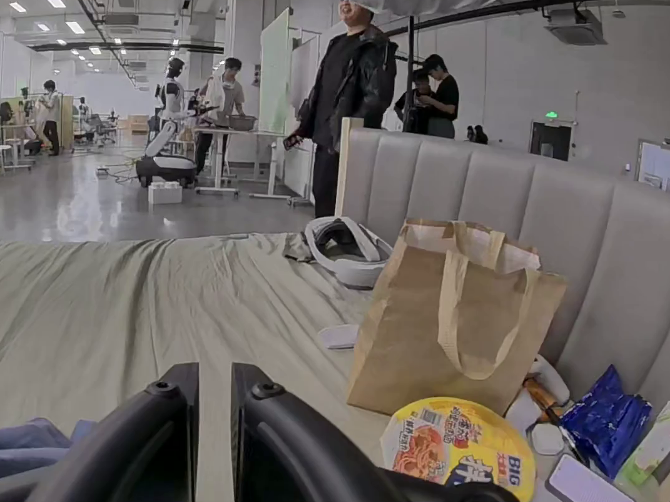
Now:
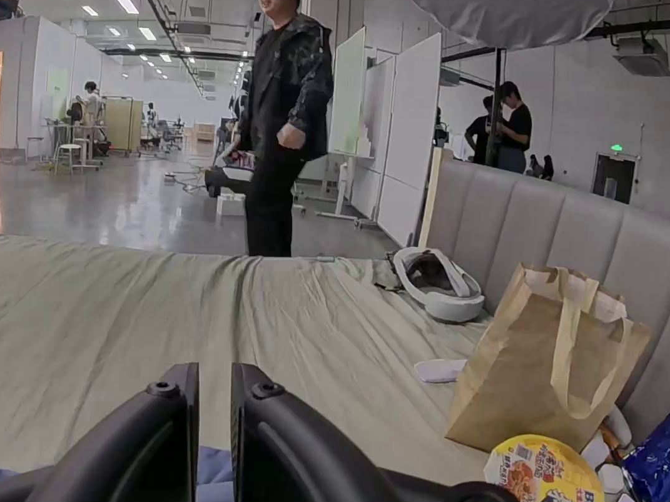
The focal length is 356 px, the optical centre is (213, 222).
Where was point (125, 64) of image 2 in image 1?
[56, 60]
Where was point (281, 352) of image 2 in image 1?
[178, 329]
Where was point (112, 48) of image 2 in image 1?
[41, 44]
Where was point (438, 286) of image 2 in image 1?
[350, 253]
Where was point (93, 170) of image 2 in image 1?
[26, 170]
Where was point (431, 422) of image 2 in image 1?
[332, 389]
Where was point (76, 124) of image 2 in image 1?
[7, 124]
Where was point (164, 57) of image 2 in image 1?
[94, 50]
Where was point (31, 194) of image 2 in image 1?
out of view
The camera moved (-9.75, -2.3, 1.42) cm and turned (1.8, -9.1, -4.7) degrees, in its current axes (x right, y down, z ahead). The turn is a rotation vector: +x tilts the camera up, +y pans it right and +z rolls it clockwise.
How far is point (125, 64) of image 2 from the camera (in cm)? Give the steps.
Match in image 1: (56, 60)
Lens distortion: too large to triangulate
Depth ≈ 669.4 cm
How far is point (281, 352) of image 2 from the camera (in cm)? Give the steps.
Match in image 1: (178, 329)
Lens distortion: too large to triangulate
Depth ≈ 57.5 cm
